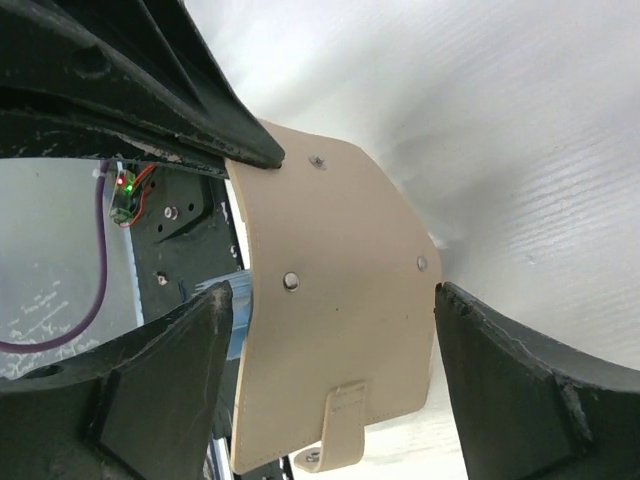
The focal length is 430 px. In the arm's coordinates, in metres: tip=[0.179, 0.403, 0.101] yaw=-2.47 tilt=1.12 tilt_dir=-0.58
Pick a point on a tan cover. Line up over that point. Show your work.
Tan cover: at (340, 334)
Where the gripper would land: (336, 290)
Gap right in the picture ≈ -0.002 m
Gap up in the picture ≈ -0.016 m
Picture right, in the arm's axes = (cos(yaw), sin(yaw)) = (cos(-2.47), sin(-2.47)) = (-0.783, -0.622)
Picture up, in the arm's axes = (-sin(yaw), cos(yaw)) = (0.622, -0.783)
Move = gap right · picture right + gap up · picture up = -0.002 · (-0.783, -0.622) + (-0.016) · (0.622, -0.783) = (-0.008, 0.014) m
Target = tip + move = (0.179, 0.403) + (-0.008, 0.014) = (0.171, 0.417) m
Length of the move = √((-0.008)² + 0.014²) = 0.016 m
Lined up already (within 0.02 m)? 0.016 < 0.02, so yes
